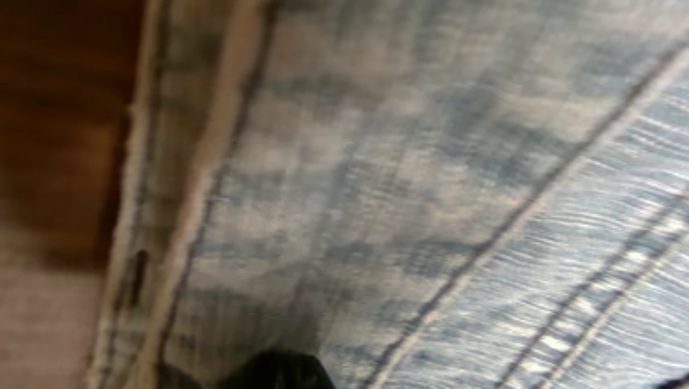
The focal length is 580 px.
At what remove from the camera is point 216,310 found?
98mm

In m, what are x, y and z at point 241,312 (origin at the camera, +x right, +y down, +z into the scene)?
(-0.018, 0.021, 0.100)

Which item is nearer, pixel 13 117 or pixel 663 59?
pixel 13 117

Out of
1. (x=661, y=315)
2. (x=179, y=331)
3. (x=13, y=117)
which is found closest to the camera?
(x=13, y=117)

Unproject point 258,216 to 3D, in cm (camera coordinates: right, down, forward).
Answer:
(-1.4, 0.4, 9.2)

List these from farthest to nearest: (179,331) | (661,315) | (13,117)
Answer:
(661,315) > (179,331) > (13,117)

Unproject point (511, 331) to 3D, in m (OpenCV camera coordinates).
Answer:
(0.034, 0.028, 0.122)

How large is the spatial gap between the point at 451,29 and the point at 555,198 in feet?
0.130

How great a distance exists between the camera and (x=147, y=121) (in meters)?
0.082

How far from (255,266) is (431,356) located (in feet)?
0.146

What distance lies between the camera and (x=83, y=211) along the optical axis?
8.6 centimetres

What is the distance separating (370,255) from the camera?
0.338 ft

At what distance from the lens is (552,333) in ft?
0.412

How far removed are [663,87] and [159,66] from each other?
0.085m

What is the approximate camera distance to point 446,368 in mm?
122

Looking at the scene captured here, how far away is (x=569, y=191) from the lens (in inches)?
4.28

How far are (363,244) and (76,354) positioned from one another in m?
0.054

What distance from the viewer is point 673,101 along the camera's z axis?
10.6cm

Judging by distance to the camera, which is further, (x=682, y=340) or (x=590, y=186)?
(x=682, y=340)

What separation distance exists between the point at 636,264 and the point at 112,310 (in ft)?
0.337

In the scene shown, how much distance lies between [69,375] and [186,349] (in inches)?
0.85

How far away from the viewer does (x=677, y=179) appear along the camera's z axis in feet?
0.376

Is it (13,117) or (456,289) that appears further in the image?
(456,289)
